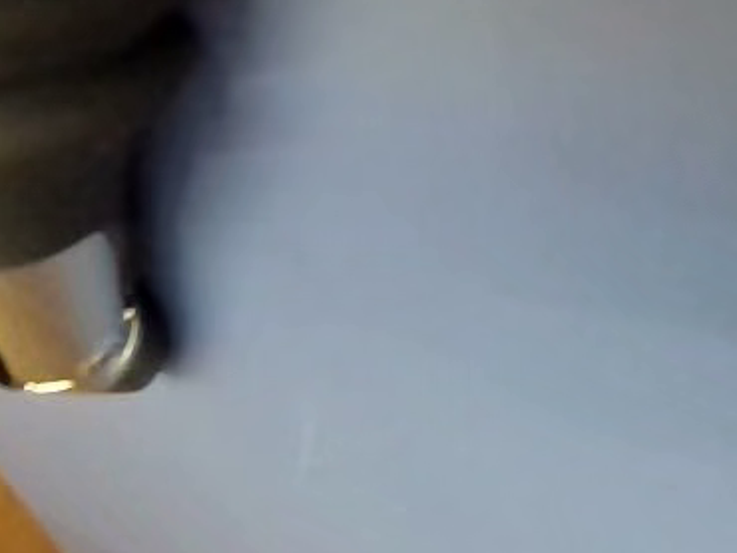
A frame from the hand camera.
> does point (2, 253) exceed 5.8 cm in distance from the camera
Reply YES or NO.
YES
> What depth does the camera see point (14, 201) at (centimetres)? Roughly is fine.
Its depth is about 10 cm.
> In terms of depth, which comes first from the camera: point (114, 313) or point (4, 333)?
point (4, 333)
> Would point (18, 231) be more than 20 cm from the camera in this shot? Reply YES or NO.
NO
> Please determine how far apart point (18, 231) and point (4, 333) are. (Unit: centimetres) Roughly is fine.
Roughly 2 cm in a straight line.
